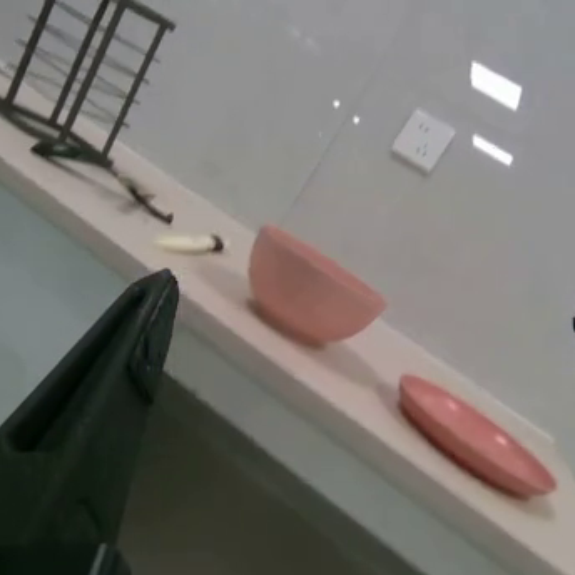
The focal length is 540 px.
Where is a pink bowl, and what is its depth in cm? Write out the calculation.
Location: (316, 301)
Edges: (251, 261), (360, 330)
Size in pixels = √((360 − 251)² + (330 − 261)²) = 129 px
Actual size ≈ 11.7 cm
Distance from the camera = focal length × actual size / size in pixels = 540 × 11.7 / 129 = 49.0 cm
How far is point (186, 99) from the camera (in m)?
1.114
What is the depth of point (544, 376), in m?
0.921
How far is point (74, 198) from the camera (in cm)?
49.5
